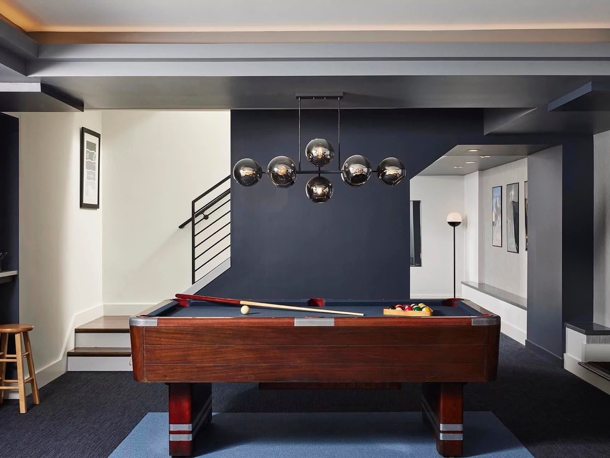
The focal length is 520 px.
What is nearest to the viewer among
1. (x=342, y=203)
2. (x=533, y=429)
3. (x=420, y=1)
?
(x=420, y=1)

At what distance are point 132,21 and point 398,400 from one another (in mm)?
3486

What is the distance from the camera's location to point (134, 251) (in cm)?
665

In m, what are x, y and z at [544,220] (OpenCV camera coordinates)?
(2.61, -0.09, 5.65)

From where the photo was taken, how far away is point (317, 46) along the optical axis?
11.0 feet

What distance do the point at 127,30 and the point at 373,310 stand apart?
2.53 m

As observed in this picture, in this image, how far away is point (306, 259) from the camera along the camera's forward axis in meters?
5.20

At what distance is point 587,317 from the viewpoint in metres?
5.30

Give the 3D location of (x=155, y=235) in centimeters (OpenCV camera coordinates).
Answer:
(-190, 8, 670)

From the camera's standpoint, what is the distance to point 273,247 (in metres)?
5.19

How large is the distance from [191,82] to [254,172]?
2.40 feet

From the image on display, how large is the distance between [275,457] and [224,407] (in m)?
1.11

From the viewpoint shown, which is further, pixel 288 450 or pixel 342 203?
pixel 342 203

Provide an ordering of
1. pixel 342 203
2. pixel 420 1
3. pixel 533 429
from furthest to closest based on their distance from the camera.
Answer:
pixel 342 203 > pixel 533 429 > pixel 420 1

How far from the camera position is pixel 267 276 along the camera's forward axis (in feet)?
17.0

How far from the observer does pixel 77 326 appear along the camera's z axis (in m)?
5.63

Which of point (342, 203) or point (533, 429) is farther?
point (342, 203)

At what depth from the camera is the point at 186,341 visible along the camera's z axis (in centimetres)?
309

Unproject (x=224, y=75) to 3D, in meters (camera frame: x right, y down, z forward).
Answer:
(-0.52, -0.99, 3.39)

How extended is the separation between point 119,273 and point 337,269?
3.02 meters

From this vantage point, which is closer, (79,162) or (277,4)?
(277,4)

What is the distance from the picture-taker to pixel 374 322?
308 cm

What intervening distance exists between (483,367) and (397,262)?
2.16 m
